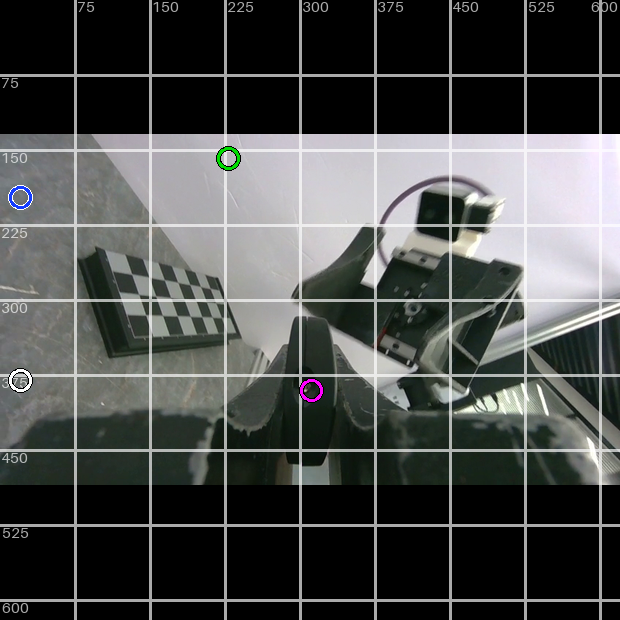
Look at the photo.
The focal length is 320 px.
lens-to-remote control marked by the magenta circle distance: 8.5 cm
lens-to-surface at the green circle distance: 66.8 cm
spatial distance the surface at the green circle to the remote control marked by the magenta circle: 70.1 cm
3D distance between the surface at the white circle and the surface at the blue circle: 25.6 cm
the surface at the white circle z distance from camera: 33.2 cm
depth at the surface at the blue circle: 42.0 cm
